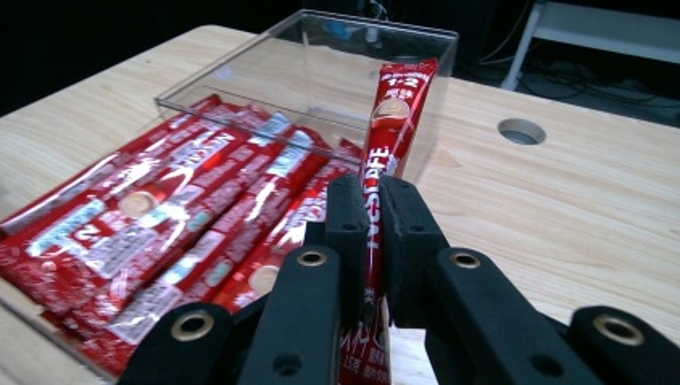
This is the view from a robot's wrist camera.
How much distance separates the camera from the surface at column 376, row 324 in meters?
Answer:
It's roughly 0.088 metres from the lens.
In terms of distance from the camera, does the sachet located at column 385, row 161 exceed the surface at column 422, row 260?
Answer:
yes
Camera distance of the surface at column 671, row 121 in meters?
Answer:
Maybe 1.445 metres.
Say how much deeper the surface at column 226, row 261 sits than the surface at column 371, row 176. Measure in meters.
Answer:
That's about 0.045 metres.
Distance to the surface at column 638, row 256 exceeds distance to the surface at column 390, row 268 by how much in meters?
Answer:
0.182 metres farther.
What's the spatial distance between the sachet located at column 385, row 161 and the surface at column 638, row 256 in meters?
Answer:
~0.269 metres
